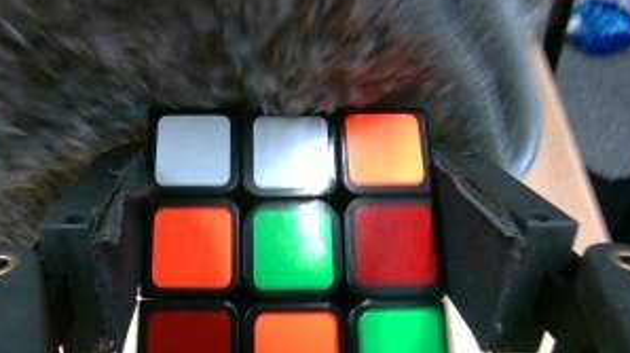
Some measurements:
**check: width of the cube near (294,254) < 0.04 m?**
yes

